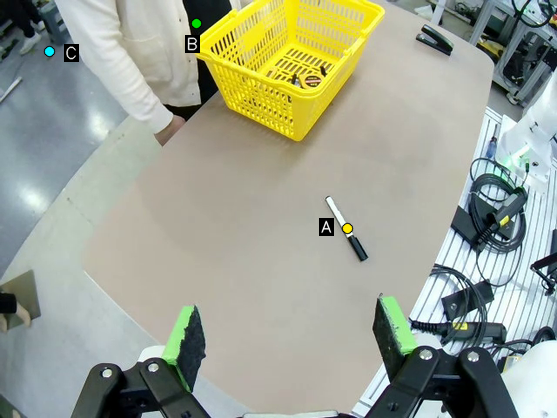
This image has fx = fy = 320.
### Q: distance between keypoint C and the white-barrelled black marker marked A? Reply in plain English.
It's about 330.9 centimetres.

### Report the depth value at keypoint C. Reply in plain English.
Roughly 222.1 centimetres.

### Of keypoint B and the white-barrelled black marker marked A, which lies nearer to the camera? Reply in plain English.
The white-barrelled black marker marked A.

